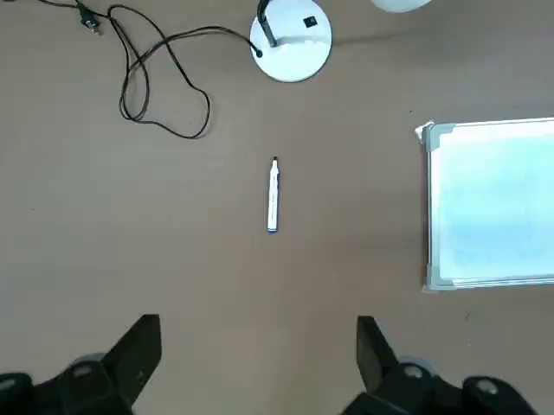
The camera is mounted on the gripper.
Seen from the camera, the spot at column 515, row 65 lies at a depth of 56.7 centimeters.
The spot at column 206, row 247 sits 62.7 centimeters from the camera.
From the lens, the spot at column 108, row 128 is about 60.9 centimeters away.
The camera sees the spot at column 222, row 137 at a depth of 60.3 centimeters.
